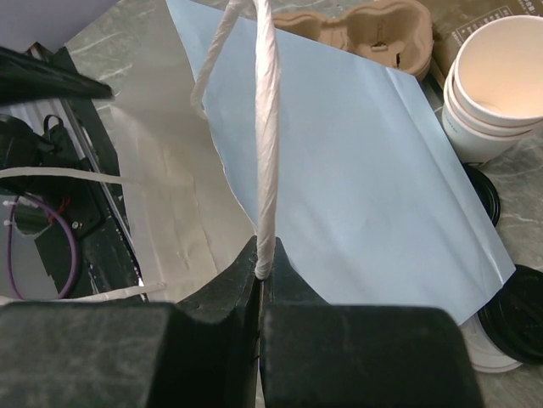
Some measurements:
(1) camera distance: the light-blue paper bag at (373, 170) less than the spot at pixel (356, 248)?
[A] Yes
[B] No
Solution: B
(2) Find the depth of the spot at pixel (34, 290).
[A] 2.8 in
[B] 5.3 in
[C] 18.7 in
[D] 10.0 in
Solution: C
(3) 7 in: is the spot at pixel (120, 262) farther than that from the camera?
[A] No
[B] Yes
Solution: B
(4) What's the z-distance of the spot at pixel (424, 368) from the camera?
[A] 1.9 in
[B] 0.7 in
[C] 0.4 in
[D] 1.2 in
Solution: D
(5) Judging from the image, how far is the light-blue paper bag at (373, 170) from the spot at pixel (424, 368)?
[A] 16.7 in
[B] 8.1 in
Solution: B
